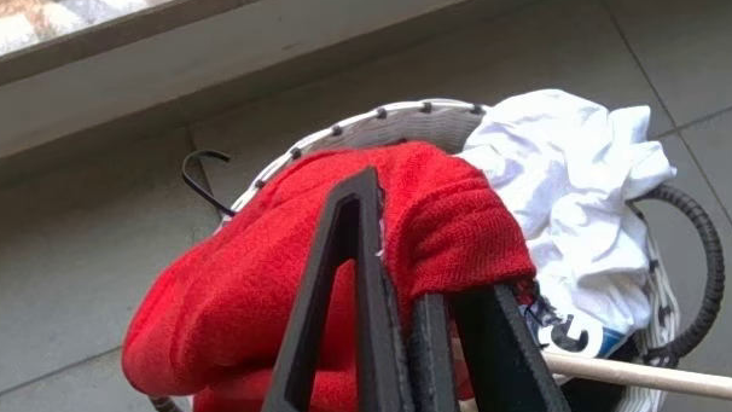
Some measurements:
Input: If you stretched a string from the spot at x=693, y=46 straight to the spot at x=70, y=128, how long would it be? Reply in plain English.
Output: That's roughly 81.6 cm.
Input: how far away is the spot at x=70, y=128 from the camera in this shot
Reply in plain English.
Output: Roughly 88.2 cm from the viewpoint.
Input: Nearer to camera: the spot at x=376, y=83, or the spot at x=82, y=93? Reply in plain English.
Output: The spot at x=82, y=93 is closer.
